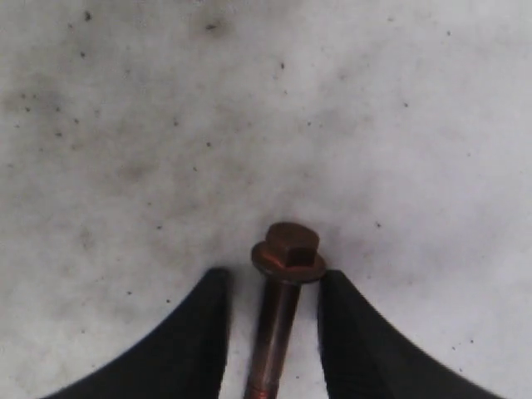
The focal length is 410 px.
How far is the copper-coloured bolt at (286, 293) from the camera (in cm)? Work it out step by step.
Physical size ≈ 4.3 cm
Opposite edges: (283, 369), (290, 222)
Size in pixels = √((290 - 283)² + (369 - 222)²) = 147 px
Distance = focal length × physical size / size in pixels = 410 × 4.3 / 147 = 12.0 cm
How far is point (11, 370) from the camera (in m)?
0.119
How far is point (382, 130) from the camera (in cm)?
11.4
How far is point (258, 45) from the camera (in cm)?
10.3
